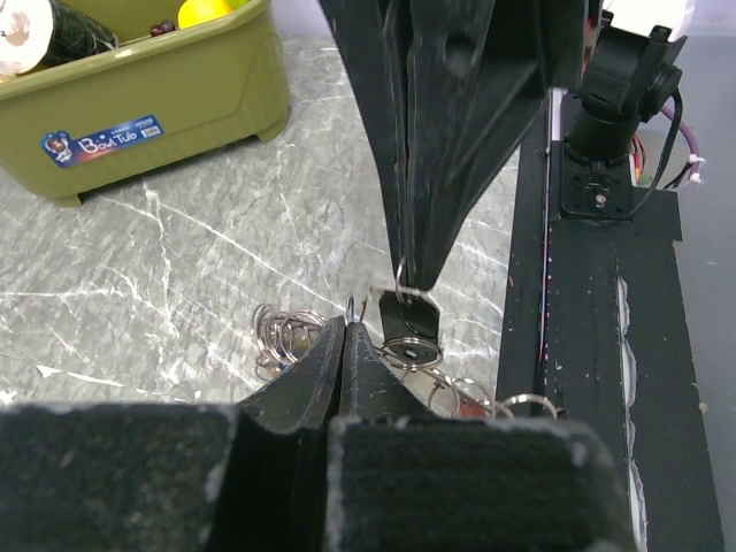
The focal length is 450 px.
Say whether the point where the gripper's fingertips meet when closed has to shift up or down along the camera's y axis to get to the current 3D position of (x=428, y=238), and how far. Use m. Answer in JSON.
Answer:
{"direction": "up", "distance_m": 0.030}

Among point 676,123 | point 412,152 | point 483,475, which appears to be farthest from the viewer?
point 676,123

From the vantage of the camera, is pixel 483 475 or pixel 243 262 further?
pixel 243 262

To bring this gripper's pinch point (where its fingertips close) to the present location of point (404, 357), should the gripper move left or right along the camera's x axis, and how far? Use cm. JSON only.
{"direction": "right", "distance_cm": 2.0}

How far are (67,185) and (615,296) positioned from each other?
1.969 ft

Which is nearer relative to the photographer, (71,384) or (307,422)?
(307,422)

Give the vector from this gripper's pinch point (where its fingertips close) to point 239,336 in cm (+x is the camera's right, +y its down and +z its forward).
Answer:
(-11.5, 3.7, 28.1)

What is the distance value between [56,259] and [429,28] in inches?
21.76

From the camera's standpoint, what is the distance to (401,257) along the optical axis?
0.146m

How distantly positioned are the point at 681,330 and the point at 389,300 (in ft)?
1.141

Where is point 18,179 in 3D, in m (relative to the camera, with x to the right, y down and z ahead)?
(-0.397, -0.113, 0.508)

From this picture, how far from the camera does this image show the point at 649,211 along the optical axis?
45.3cm

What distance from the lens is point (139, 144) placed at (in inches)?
20.05

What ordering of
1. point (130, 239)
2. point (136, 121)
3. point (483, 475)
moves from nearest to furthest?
point (483, 475), point (136, 121), point (130, 239)

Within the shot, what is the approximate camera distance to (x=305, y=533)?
0.062 meters

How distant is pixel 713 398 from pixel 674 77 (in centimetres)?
27.1

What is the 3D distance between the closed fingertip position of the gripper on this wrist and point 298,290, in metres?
0.309

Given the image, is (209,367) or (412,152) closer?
(412,152)

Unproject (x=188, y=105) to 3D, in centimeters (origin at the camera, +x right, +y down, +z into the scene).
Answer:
(-19.6, -19.1, 49.1)

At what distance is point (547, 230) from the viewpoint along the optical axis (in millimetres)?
459

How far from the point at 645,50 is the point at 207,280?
45.3 centimetres

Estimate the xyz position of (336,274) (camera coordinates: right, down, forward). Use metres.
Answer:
(-0.031, -0.005, 0.458)

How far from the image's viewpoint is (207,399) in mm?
399

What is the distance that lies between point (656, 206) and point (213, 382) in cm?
46.8

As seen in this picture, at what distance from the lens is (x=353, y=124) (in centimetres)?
58.4

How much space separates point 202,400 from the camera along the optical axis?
0.398 meters

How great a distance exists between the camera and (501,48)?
0.130m
